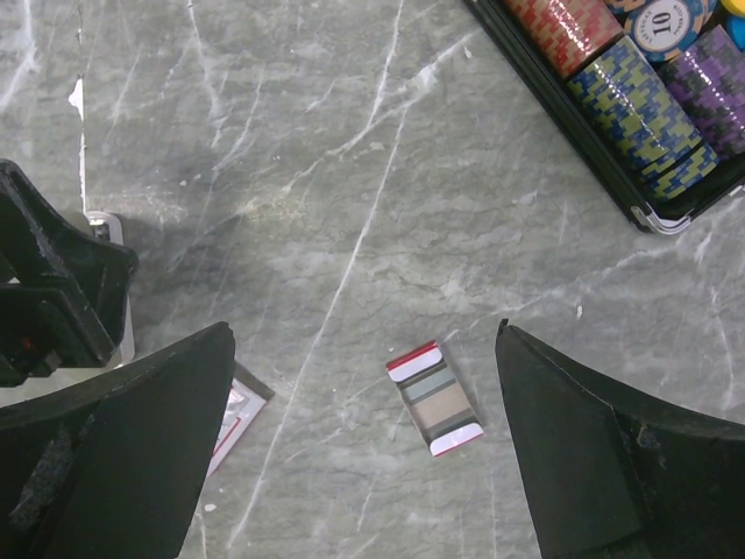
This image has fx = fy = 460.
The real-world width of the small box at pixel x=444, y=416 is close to 3.9 centimeters.
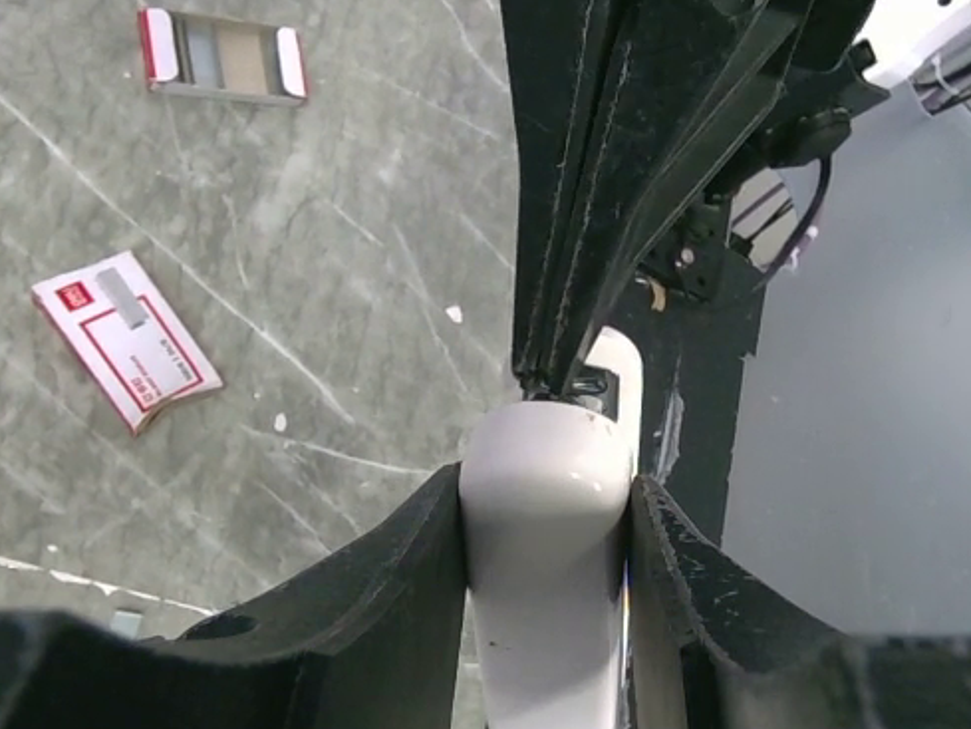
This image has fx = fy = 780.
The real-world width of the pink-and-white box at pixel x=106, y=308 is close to 3.9 centimeters.
